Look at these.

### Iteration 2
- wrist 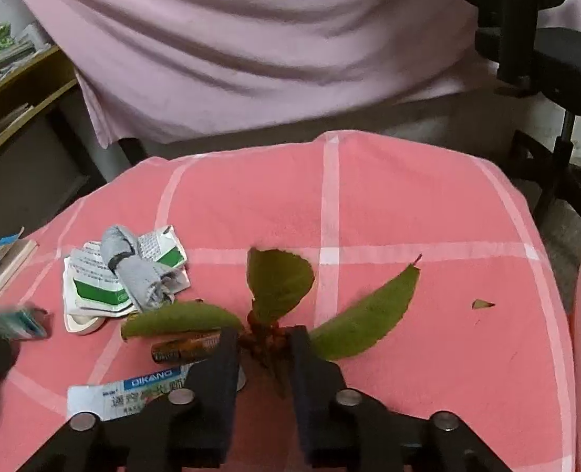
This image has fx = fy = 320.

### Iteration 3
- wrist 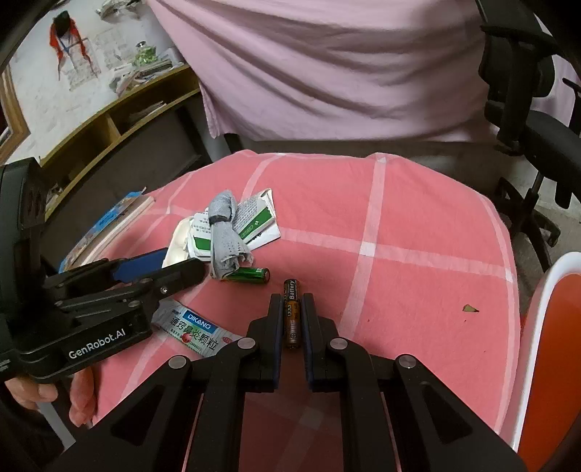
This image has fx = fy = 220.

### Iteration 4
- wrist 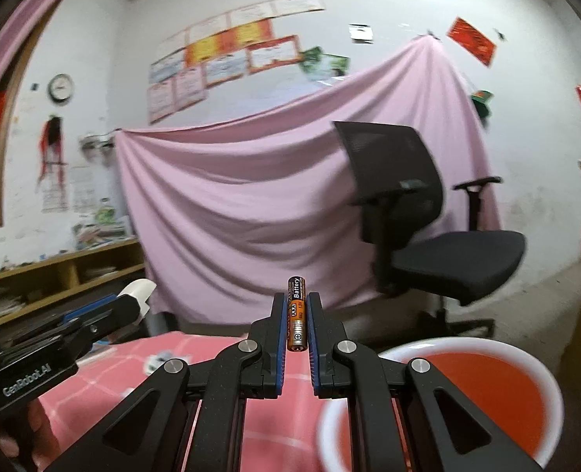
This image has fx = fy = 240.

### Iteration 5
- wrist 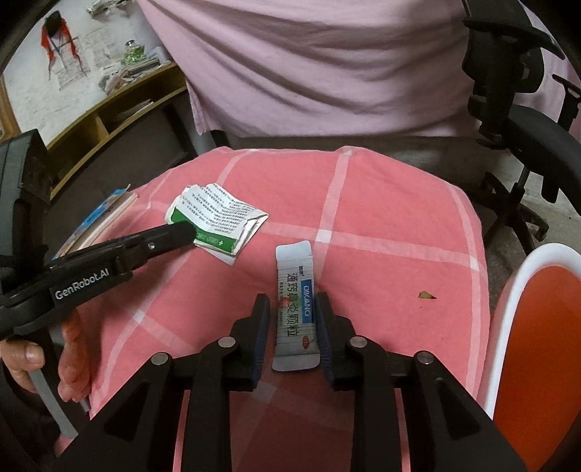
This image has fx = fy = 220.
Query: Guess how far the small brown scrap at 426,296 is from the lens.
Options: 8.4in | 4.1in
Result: 4.1in
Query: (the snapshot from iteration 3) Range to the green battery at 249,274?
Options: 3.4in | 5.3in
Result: 5.3in
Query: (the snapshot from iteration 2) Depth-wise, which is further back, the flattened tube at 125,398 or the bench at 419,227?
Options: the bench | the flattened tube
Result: the bench
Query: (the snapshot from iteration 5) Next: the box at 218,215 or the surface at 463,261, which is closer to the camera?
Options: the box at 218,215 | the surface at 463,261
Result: the surface at 463,261
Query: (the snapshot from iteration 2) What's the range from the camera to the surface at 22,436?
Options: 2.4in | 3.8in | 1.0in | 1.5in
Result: 3.8in
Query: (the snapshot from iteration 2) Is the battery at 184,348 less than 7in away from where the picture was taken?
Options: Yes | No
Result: Yes
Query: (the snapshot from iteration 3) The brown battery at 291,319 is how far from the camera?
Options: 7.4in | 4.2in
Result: 4.2in
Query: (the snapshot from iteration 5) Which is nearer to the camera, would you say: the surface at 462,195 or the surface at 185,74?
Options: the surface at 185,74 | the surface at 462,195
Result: the surface at 462,195
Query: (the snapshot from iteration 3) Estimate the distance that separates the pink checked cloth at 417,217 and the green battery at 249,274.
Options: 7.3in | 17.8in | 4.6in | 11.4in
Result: 4.6in
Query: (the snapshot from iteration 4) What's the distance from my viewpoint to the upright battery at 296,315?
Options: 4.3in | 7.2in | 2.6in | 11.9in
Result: 4.3in
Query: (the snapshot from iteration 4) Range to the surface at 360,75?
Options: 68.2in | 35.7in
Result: 35.7in
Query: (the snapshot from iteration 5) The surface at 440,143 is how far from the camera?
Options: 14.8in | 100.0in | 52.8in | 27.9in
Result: 27.9in
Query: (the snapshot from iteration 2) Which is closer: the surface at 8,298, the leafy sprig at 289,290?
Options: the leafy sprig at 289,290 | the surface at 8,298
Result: the leafy sprig at 289,290
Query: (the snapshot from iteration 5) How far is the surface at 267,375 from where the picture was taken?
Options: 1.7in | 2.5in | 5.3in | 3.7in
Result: 3.7in
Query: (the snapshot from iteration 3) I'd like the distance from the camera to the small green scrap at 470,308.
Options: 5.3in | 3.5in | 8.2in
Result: 3.5in
